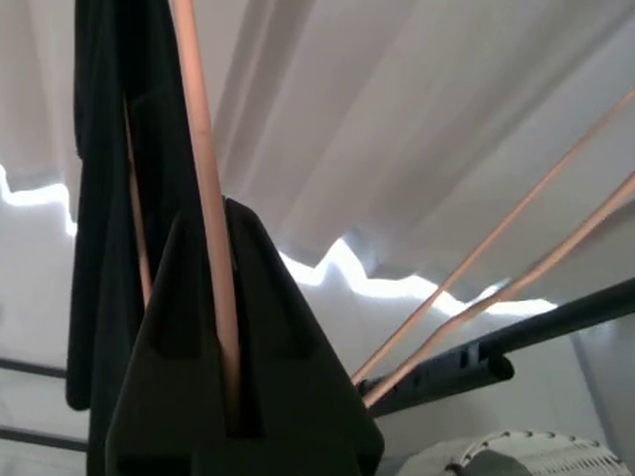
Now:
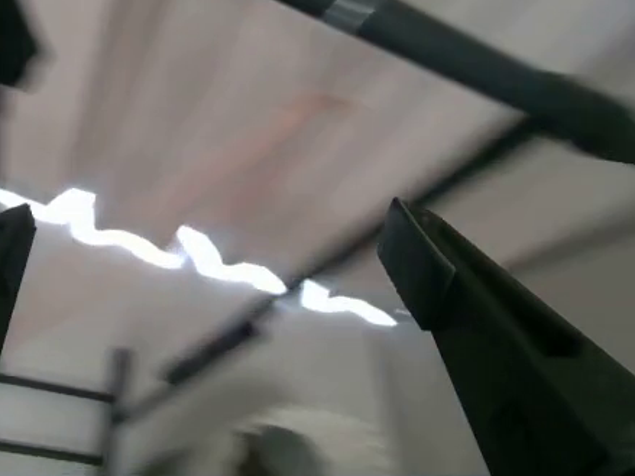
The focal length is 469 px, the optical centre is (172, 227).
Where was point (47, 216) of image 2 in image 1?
hidden
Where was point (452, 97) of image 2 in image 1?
out of view
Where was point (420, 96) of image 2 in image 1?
out of view
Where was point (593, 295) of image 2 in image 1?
out of view
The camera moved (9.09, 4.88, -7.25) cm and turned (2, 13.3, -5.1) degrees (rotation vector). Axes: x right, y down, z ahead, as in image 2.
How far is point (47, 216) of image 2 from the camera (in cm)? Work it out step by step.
Match in image 1: hidden, so can't triangulate
Depth by eye ≈ 114.9 cm
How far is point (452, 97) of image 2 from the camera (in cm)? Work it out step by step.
Match in image 1: out of view, so can't triangulate
Depth by eye ≈ 74.6 cm
